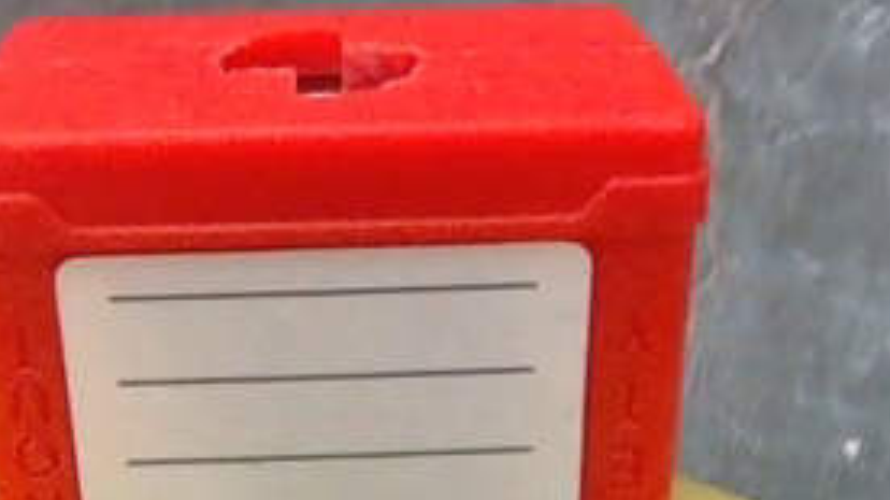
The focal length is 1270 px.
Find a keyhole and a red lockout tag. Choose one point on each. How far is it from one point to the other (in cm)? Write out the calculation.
Keyhole: pixel (324, 69), depth ≈ 7.3 cm
Red lockout tag: pixel (330, 285), depth ≈ 6.5 cm
Offset across the image ≈ 1.1 cm
Depth offset = 7.3 - 6.5 = 0.8 cm
Straight-line distance = √(offset across the image² + depth offset²) = √(1.1² + 0.8²) = 1.4 cm
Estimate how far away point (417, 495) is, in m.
0.069
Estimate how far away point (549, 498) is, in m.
0.069
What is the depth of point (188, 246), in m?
0.064
